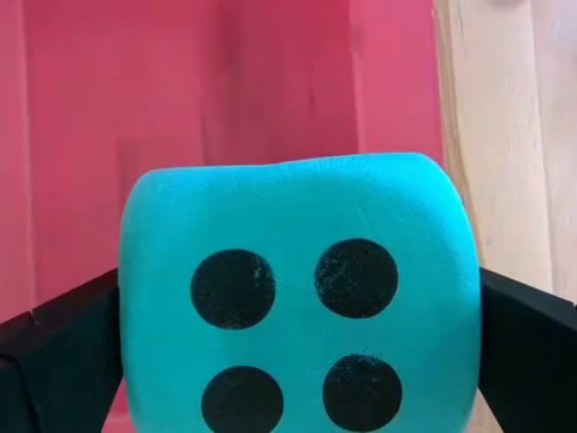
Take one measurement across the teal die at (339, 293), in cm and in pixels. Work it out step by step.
Physical span: about 7.3 cm
Endpoints: (122, 293), (479, 293)
Span in pixels = 479 - 122 = 357 px
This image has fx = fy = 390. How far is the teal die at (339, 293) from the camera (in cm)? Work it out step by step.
Depth = focal length * physical span / span in pixels = 390 * 7.3 / 357 = 8.0 cm
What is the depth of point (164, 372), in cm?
7.8
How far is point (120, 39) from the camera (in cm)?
19.6
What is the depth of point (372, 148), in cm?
19.9
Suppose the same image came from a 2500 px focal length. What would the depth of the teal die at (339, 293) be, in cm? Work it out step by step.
Depth = focal length * physical span / span in pixels = 2500 * 7.3 / 357 = 51.1 cm
